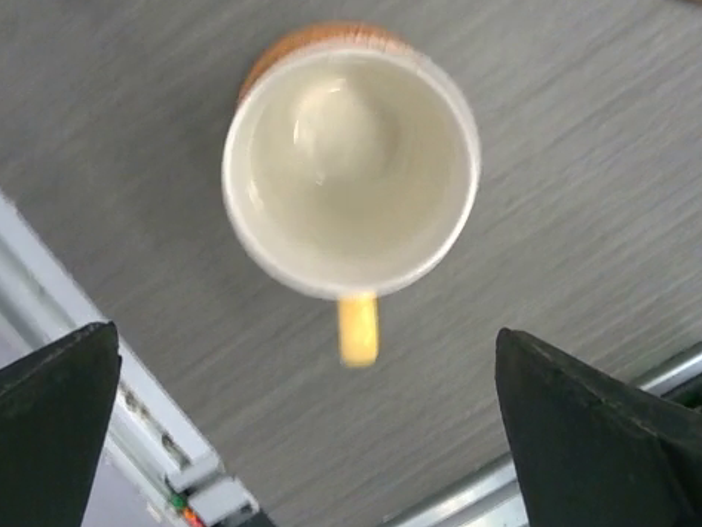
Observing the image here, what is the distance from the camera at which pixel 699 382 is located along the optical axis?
1.132ft

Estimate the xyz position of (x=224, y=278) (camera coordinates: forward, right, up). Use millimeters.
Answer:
(327, -65, -8)

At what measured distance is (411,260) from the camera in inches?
8.50

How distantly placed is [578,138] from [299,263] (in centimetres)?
17.2

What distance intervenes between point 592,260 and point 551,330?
42 mm

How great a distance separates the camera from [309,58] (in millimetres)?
192

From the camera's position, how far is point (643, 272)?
33.5 centimetres

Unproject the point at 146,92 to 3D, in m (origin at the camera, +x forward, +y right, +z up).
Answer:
(0.299, -0.097, 0.081)

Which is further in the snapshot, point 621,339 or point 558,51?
point 621,339

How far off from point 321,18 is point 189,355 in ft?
0.600

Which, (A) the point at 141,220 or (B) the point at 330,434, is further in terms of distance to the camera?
(B) the point at 330,434

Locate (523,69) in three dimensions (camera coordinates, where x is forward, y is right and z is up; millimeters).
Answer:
(303, 80, 91)

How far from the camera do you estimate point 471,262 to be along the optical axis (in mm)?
330

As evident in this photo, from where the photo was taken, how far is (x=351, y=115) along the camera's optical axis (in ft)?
0.990

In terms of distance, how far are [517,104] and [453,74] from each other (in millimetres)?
34

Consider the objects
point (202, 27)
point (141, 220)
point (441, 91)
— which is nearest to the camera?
point (441, 91)

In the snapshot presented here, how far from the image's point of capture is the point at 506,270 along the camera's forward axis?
0.332 metres

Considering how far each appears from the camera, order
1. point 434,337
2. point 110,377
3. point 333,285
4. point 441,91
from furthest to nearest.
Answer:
point 434,337, point 333,285, point 441,91, point 110,377

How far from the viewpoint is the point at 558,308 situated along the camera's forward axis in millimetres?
339

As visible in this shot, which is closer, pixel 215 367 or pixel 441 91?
pixel 441 91

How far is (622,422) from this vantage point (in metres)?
0.091

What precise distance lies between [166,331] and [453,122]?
0.669 feet

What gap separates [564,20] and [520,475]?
0.234 meters
